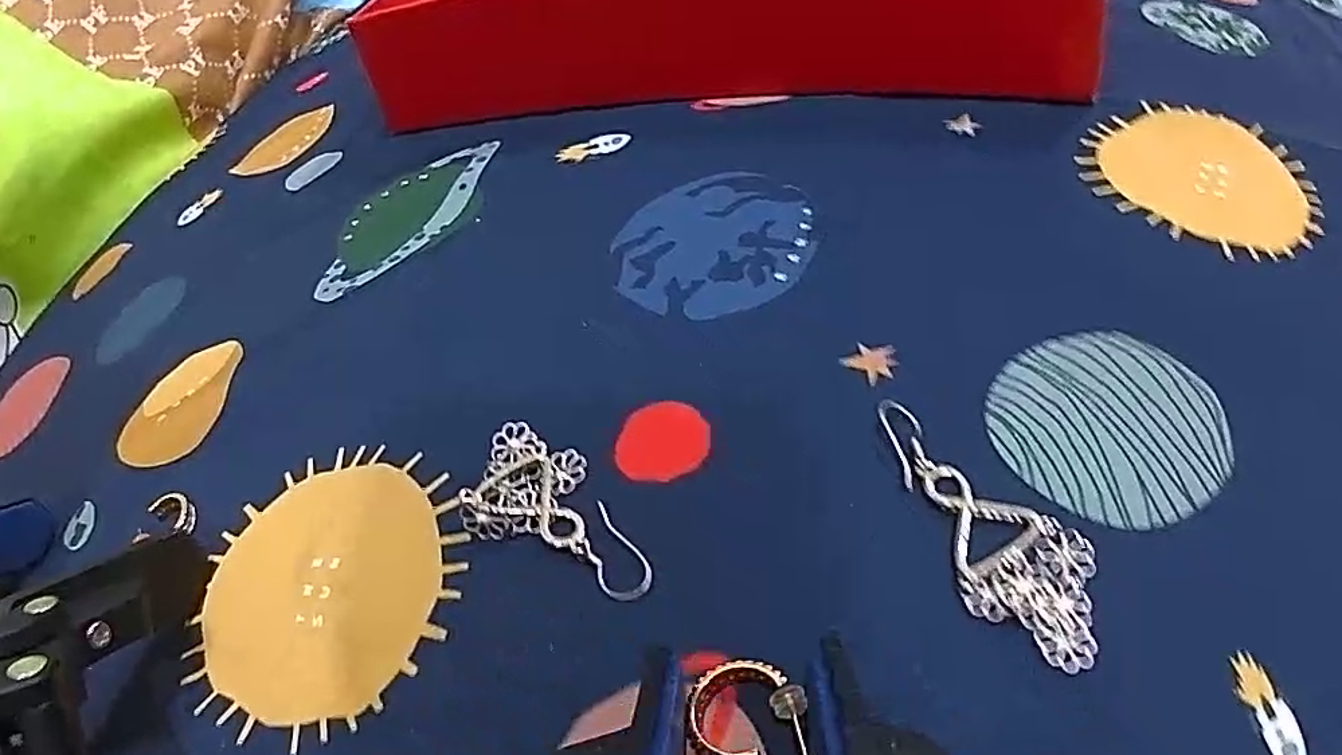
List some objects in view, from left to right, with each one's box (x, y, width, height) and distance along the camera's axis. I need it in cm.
- silver dangle earring: [457, 422, 196, 180], 16.0 cm
- silver dangle earring: [879, 399, 219, 274], 13.2 cm

